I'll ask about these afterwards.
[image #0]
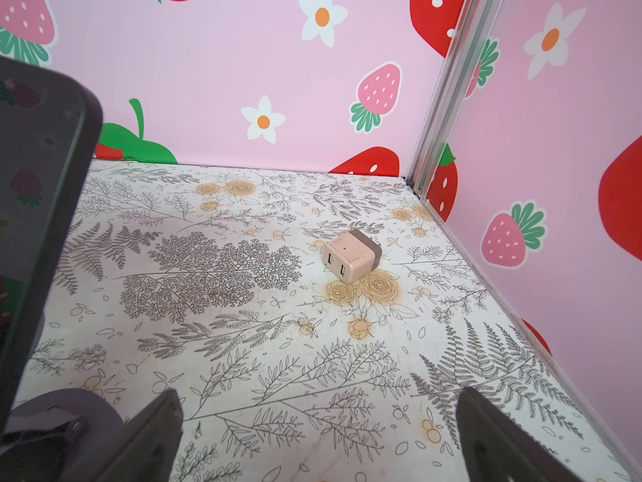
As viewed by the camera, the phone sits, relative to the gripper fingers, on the left.
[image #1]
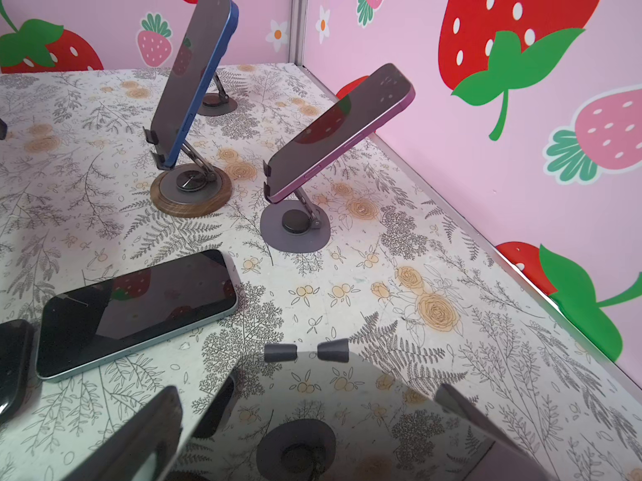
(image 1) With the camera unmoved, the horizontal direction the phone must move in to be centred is right.
